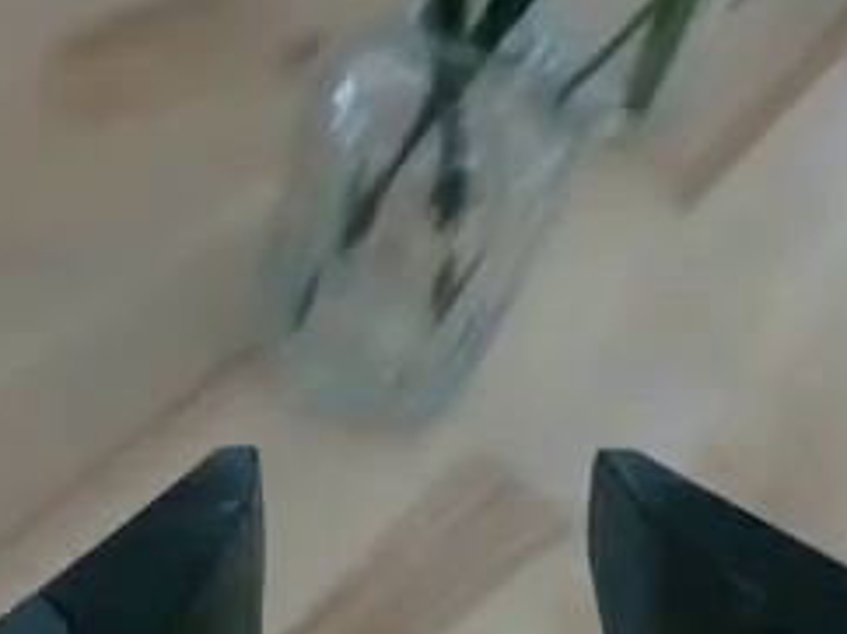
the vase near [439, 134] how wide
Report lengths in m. Something like 0.055 metres.
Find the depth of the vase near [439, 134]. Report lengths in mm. Roughly 226 millimetres.
